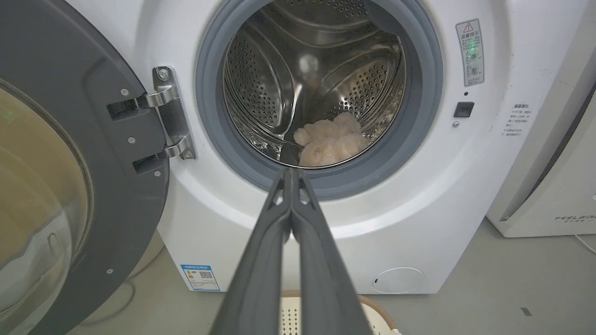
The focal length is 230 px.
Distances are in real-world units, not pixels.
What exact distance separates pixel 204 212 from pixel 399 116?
374 millimetres

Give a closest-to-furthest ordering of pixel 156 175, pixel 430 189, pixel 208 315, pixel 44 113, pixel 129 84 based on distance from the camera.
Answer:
pixel 44 113 → pixel 129 84 → pixel 156 175 → pixel 430 189 → pixel 208 315

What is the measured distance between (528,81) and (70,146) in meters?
0.544

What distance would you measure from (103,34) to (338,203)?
0.412 metres

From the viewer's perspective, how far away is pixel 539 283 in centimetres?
55.8

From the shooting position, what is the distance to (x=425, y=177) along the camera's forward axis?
378 millimetres

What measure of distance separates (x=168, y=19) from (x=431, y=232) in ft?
1.733

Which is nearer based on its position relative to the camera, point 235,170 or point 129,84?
point 129,84

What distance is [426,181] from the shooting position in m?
0.380

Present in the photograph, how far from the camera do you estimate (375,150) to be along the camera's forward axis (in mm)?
408

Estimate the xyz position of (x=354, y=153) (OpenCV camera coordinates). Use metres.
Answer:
(0.124, -0.018, 0.478)

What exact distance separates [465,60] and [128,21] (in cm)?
41.2

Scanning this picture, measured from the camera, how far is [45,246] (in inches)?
7.49

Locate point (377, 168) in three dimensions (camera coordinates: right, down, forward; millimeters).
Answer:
(136, 10, 372)

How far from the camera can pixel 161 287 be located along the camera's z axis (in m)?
0.604

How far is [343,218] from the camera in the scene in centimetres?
43.0

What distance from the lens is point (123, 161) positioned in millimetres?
277

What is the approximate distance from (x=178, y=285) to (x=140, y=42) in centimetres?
60.0

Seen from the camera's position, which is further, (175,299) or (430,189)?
(175,299)

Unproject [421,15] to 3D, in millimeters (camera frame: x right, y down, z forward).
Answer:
(146, -171, 254)

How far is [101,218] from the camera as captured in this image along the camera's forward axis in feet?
0.928

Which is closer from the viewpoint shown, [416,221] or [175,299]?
[416,221]

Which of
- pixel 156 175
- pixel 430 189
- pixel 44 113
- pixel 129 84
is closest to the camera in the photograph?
pixel 44 113
